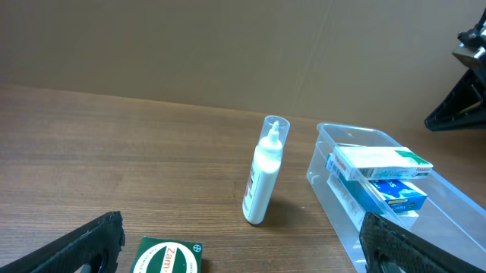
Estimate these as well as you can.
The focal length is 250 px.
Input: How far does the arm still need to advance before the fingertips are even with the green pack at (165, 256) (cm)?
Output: 8.4 cm in the pointing direction.
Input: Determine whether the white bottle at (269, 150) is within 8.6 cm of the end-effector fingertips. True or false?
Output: False
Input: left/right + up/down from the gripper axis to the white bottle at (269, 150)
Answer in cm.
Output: Move 2.9 cm to the right and 6.3 cm down.
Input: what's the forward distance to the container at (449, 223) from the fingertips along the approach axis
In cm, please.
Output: Approximately 16.0 cm.
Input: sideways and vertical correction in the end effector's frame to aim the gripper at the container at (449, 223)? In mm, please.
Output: Aligning the claw with the container at (449, 223) in the end effector's frame takes 263 mm to the right and 163 mm down.
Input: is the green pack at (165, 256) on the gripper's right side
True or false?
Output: False
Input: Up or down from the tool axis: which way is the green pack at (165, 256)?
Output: In the end effector's frame, pointing straight at the green pack at (165, 256) requires the gripper to move down.
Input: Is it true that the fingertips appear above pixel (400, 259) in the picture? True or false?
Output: True.
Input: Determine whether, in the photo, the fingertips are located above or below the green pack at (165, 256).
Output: In the photo, the fingertips are above the green pack at (165, 256).
